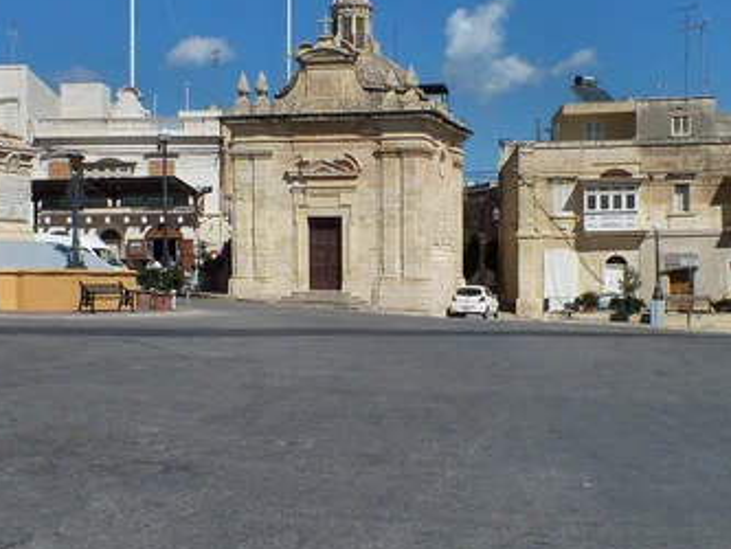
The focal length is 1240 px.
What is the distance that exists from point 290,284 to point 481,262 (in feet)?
70.5

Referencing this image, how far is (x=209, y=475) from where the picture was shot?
8.99 m

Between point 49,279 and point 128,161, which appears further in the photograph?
point 128,161

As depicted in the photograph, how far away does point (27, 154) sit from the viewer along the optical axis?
108 ft

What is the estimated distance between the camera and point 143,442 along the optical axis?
1034 cm

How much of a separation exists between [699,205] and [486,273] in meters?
15.3

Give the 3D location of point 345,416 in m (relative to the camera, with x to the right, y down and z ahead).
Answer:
(-0.20, 1.41, 12.42)

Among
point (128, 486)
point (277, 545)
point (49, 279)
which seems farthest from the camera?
point (49, 279)

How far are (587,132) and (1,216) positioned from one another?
39.7 meters

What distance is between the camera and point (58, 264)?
32.9m

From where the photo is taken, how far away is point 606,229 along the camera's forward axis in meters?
55.4

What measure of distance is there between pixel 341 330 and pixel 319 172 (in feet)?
71.3

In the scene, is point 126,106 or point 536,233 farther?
point 126,106

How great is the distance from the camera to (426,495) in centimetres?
850

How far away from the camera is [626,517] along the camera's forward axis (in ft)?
26.3

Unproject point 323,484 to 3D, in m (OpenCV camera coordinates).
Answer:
(-0.30, 1.48, 8.77)

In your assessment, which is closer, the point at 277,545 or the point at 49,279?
the point at 277,545

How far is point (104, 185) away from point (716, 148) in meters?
28.3

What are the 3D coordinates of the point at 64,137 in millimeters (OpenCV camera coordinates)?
(-15949, -7279, 65377)

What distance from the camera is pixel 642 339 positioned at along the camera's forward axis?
29.5m

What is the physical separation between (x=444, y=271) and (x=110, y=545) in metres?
43.9

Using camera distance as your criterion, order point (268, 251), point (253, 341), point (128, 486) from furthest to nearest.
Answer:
point (268, 251)
point (253, 341)
point (128, 486)

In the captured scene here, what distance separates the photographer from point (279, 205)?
164 ft
